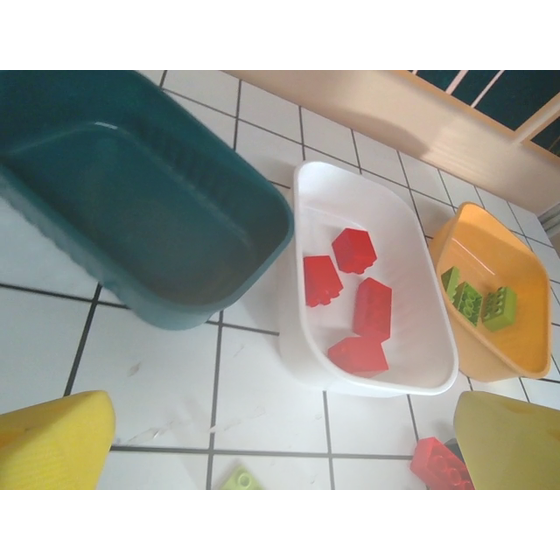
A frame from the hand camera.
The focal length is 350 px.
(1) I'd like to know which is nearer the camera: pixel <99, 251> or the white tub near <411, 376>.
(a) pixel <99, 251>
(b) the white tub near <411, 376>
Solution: a
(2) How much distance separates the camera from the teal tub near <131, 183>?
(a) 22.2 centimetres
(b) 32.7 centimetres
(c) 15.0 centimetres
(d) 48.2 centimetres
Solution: b
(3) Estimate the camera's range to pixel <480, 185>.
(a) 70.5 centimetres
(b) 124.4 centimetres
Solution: a
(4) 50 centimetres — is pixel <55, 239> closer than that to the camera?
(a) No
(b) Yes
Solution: b
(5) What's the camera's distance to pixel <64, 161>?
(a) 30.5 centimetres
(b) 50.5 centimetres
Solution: a
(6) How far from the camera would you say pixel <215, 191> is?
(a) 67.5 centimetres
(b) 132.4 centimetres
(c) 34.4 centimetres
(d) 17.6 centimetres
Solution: c
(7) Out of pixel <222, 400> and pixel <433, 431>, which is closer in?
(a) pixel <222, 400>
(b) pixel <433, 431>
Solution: a
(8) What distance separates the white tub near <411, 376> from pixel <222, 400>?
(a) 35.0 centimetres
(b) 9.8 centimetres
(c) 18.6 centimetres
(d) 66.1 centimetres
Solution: c
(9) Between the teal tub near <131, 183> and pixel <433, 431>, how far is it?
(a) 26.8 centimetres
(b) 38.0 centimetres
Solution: b
